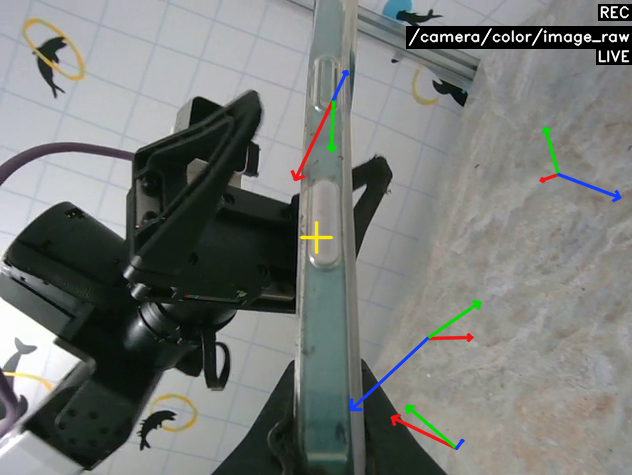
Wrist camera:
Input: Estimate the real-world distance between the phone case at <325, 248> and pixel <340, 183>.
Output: 16 mm
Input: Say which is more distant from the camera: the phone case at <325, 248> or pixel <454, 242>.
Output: pixel <454, 242>
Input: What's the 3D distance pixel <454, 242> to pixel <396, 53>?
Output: 385 mm
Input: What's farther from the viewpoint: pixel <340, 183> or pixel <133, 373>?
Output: pixel <133, 373>
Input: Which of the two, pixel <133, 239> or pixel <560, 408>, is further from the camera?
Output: pixel <560, 408>
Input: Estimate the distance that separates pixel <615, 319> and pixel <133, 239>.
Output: 305 mm
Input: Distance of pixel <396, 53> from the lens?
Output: 695 mm
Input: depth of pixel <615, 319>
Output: 264 mm
